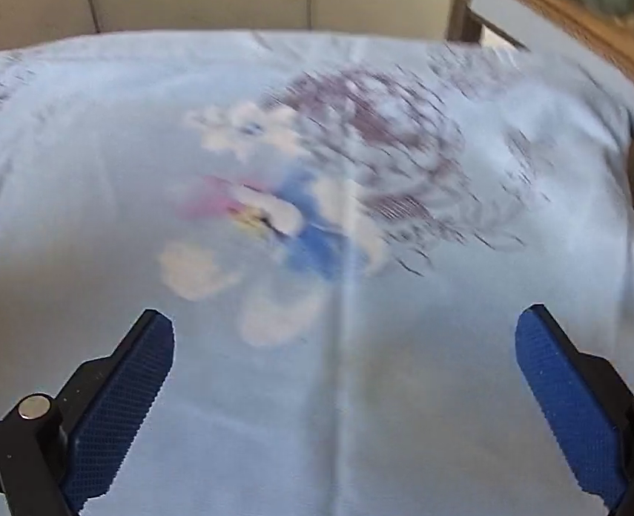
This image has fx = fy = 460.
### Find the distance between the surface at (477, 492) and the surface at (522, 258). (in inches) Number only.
4

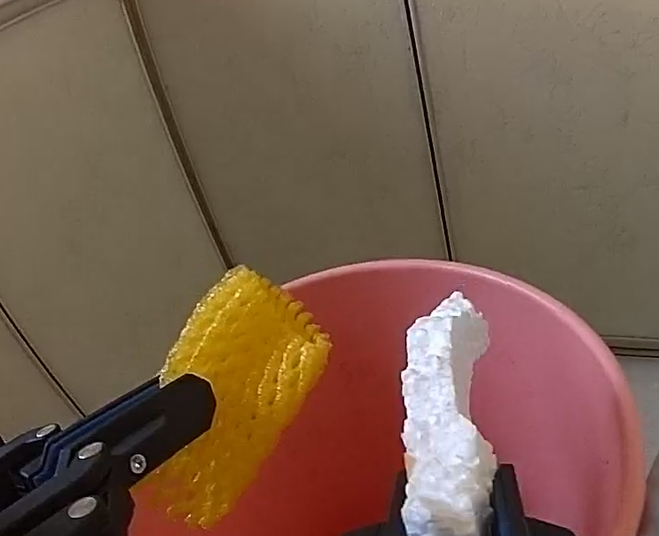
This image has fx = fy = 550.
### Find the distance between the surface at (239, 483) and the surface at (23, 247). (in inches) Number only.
20

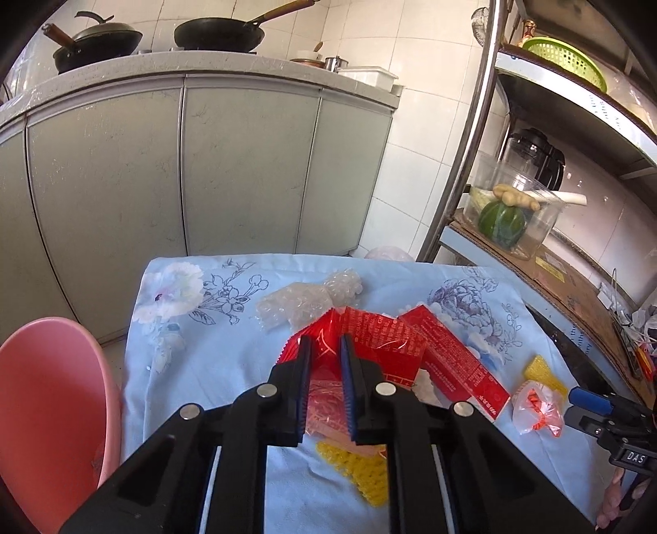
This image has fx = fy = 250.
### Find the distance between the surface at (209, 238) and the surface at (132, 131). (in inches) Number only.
15

